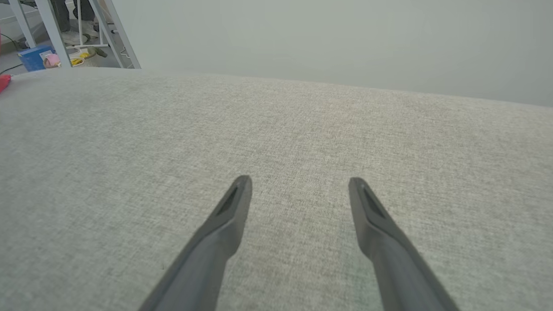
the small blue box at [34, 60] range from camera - 1.217 metres
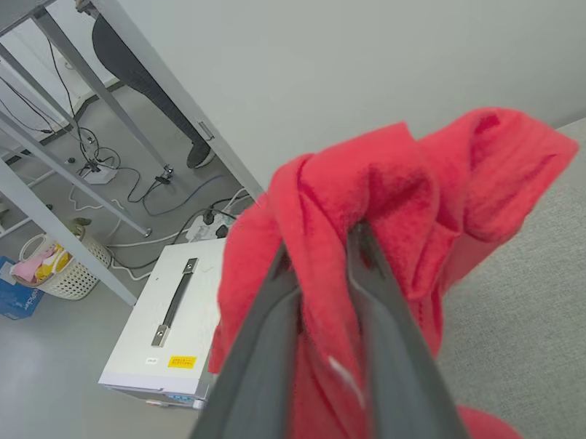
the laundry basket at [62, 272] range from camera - 1.062 metres
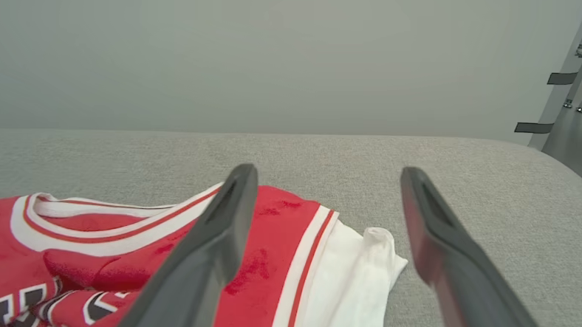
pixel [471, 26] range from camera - 0.478 metres
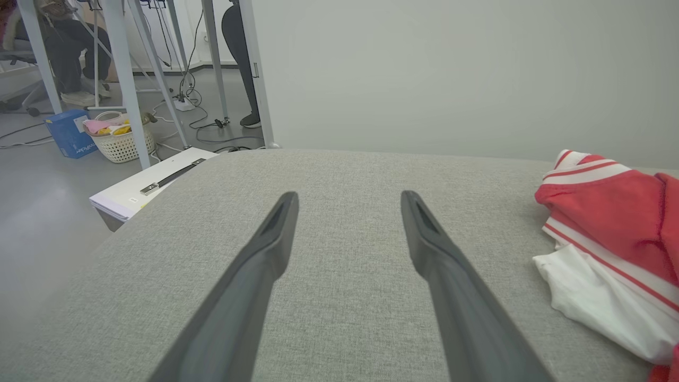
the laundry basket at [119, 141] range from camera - 0.999 metres
